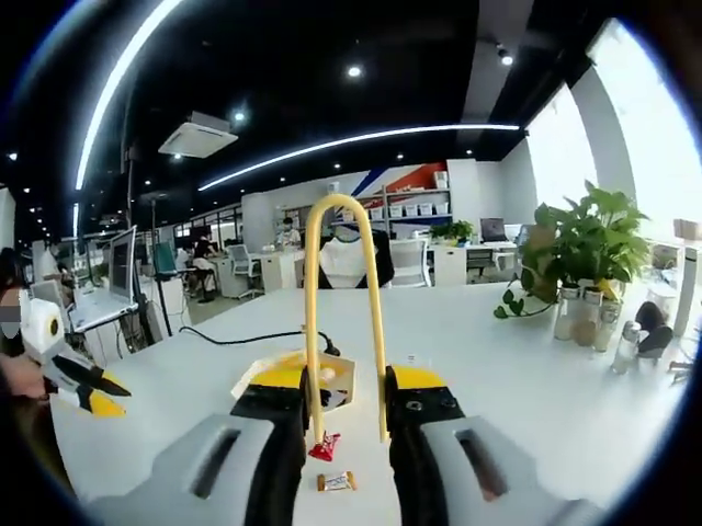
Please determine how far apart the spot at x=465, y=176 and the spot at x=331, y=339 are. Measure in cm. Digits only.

485

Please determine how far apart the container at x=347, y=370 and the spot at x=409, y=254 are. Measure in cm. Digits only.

212

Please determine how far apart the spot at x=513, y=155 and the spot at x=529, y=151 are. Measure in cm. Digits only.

67

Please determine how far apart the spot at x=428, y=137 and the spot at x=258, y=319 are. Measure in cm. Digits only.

452

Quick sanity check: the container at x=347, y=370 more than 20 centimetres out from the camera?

Yes

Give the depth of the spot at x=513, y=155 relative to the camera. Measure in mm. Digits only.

3248

